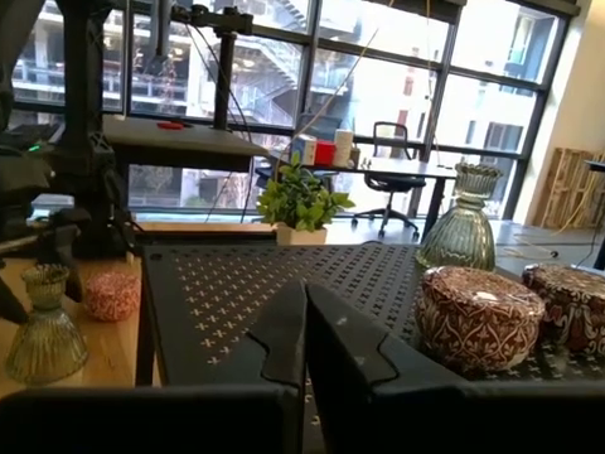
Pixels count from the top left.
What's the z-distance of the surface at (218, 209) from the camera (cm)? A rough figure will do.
That's 337 centimeters.
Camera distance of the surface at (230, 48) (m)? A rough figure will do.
Depth: 1.35 meters.
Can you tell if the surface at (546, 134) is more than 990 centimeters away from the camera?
No.
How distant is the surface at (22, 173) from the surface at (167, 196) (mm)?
Somewhere around 3026 millimeters.
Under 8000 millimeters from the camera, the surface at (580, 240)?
Yes.
